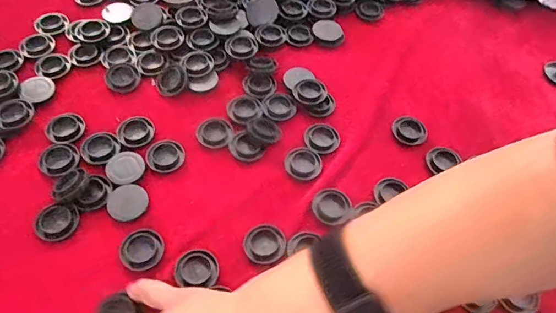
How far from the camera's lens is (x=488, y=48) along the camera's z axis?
50.1cm

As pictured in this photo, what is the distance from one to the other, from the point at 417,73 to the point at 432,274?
0.30m

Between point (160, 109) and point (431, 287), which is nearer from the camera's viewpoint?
point (431, 287)

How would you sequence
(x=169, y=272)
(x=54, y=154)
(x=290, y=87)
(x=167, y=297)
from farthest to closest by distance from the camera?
(x=290, y=87) → (x=54, y=154) → (x=169, y=272) → (x=167, y=297)

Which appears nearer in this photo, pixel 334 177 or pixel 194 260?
pixel 194 260

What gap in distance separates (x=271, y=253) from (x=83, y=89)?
0.25 m

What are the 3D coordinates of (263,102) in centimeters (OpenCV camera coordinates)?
(-1.4, -5.3, 42.9)

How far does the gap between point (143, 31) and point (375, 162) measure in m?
0.28

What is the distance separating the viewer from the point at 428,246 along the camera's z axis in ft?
0.72

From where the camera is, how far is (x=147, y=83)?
0.43 m

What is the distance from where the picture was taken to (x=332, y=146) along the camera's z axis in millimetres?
409

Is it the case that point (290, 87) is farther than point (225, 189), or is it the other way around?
point (290, 87)

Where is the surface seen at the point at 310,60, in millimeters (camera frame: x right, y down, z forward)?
(35, -101, 461)

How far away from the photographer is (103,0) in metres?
0.50

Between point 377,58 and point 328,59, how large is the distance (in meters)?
0.06

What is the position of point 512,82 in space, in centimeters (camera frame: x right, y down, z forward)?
(25.9, -8.1, 47.8)

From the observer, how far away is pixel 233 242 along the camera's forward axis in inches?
14.02

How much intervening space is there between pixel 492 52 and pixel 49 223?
48.9 centimetres

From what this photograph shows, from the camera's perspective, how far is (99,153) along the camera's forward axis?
1.266 feet

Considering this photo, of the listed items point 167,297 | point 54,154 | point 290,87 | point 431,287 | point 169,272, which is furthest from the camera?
point 290,87

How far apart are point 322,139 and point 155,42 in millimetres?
206

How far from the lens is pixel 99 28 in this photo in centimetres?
46.1

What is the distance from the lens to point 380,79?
0.46 meters
